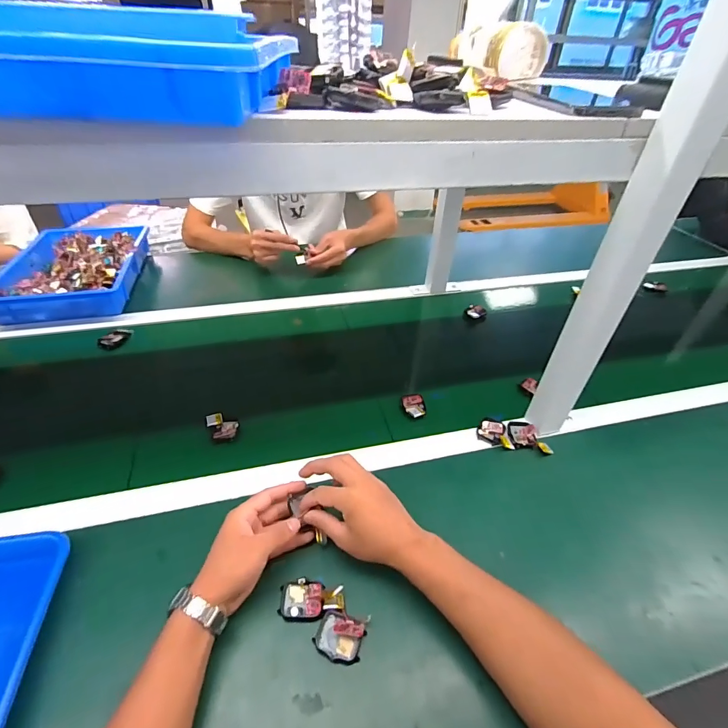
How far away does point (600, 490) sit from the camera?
546 millimetres

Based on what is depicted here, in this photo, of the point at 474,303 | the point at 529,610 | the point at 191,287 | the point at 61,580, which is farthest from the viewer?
the point at 191,287

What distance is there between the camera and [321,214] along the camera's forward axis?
1123mm

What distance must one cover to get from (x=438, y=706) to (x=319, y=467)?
246 mm

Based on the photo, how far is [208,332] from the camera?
0.808 m

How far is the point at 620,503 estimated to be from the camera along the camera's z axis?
53.7cm

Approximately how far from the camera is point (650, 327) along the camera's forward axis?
1.618 m

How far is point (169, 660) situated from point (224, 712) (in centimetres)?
7.1

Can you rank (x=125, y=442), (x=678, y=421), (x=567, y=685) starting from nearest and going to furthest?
(x=567, y=685)
(x=678, y=421)
(x=125, y=442)

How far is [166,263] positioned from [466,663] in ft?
3.468

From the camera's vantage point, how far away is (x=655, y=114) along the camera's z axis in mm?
370

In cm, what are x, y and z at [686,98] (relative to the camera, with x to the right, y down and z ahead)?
(27.8, -22.9, 34.1)

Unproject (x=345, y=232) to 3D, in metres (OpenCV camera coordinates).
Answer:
(-0.044, -0.319, 0.965)

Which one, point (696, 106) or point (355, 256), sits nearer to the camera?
point (696, 106)

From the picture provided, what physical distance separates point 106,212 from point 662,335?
2852mm

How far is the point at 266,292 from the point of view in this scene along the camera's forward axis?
1027 millimetres

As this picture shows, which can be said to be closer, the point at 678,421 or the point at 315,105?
the point at 315,105

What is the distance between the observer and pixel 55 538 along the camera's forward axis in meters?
0.424

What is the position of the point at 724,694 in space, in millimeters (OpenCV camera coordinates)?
(1025, 939, 1126)

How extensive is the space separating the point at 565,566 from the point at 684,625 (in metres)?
0.116

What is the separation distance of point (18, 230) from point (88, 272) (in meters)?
0.353

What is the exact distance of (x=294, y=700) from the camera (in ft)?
1.176

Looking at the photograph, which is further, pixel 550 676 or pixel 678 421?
pixel 678 421
